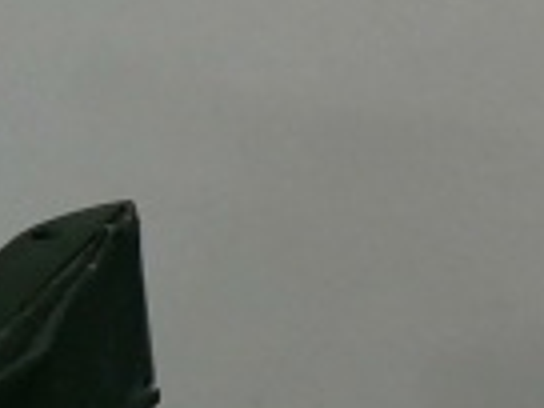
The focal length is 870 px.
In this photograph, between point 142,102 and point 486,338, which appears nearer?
point 486,338

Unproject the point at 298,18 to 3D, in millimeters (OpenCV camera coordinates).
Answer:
(7, -47, 221)

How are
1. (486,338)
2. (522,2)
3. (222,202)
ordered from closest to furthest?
(486,338) → (222,202) → (522,2)

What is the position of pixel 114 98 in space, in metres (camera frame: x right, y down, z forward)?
(-0.036, -0.025, 0.213)

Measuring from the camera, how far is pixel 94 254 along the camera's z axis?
8.6 cm

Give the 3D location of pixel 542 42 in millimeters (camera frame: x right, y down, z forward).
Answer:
(66, -40, 206)

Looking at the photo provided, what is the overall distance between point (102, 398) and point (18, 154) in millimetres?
130

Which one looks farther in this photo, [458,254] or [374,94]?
[374,94]

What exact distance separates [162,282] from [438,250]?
56 mm

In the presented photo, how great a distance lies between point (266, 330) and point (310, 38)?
0.259 feet

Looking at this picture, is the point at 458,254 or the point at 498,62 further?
the point at 498,62

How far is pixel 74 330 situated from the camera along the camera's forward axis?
81 mm

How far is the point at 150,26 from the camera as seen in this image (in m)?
0.226

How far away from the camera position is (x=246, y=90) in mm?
209

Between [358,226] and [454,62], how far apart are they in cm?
5.1

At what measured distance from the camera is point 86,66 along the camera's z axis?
221mm

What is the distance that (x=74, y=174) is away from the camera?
20.2 cm

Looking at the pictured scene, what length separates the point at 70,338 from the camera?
0.080m

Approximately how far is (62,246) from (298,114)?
0.396ft

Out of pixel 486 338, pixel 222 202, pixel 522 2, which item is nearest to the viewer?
pixel 486 338

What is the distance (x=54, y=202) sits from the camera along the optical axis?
19.8 centimetres

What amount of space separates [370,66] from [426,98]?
0.017 metres

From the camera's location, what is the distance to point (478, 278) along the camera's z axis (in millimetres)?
173
